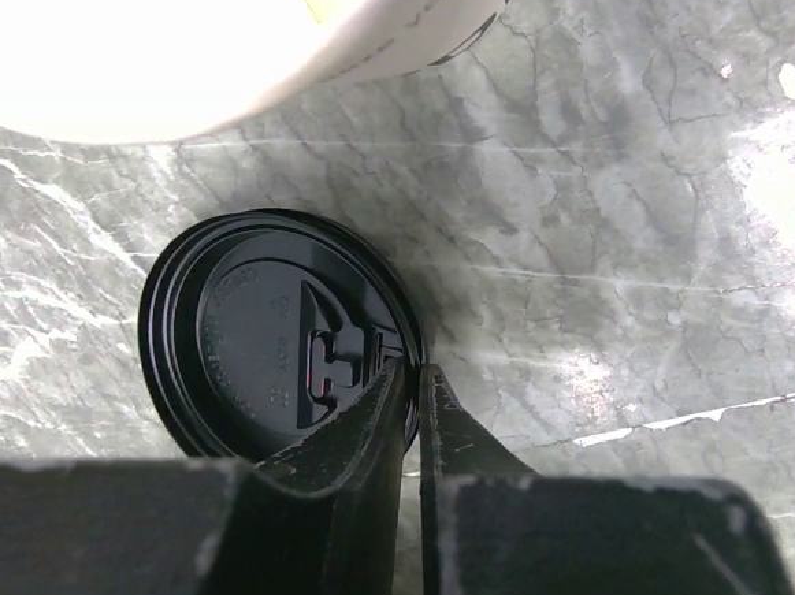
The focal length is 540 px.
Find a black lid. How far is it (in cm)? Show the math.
Position in the image: (275, 312)
Endpoints: (139, 346), (417, 320)
Apparent size = √((417 - 139)² + (346 - 320)²) = 279 px
True size ≈ 8.9 cm
Depth = focal length × true size / apparent size = 540 × 8.9 / 279 = 17.2 cm
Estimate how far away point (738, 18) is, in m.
0.126
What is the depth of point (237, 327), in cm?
17.0
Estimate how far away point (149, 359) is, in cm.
17.1
